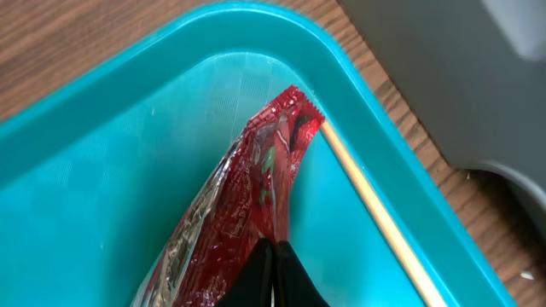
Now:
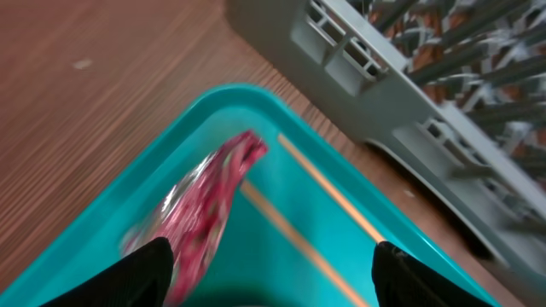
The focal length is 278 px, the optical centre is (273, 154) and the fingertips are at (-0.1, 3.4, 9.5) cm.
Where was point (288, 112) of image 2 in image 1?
[352, 77]
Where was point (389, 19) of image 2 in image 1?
out of view
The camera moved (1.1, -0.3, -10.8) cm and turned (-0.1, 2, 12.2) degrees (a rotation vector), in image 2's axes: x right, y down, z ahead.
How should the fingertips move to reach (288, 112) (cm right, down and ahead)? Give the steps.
Match in image 1: (352, 77)
Lens distortion: small
With the camera's turn undone = (352, 77) rotated by (0.1, -2, -12.2) degrees = (324, 63)
Disparity in y = 63 - 112 = -49 px
Pixels from centre = 63 - 154 = -91 px
Depth = (focal length * move down - pixels from centre * move ahead) / disparity = (278 * (-0.3) - (-91) * (-10.8)) / (-49) = (-83.4 - 982.8) / (-49) = -1066.2 / (-49) = 21.8 cm
Right of the camera = (x - centre x) * depth / focal length = (288 - 273) * 21.8 / 278 = 1.2 cm
Down from the camera = (y - centre y) * depth / focal length = (112 - 154) * 21.8 / 278 = -3.3 cm
Offset = (right, down, depth) - fingertips = (1.2, -3.3, 21.8) - (-0.1, 3.4, 9.5) = (1.3, -6.7, 12.3) cm
Between the fingers? no
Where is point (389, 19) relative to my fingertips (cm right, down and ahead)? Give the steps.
Match in image 1: out of view, so can't triangulate
Depth: about 24.0 cm
Right of the camera: about 10.1 cm
Down from the camera: about -11.8 cm
Offset = (right, down, depth) - fingertips = (10.1, -11.8, 24.0) - (-0.1, 3.4, 9.5) = (10.2, -15.2, 14.5) cm
Between the fingers? no
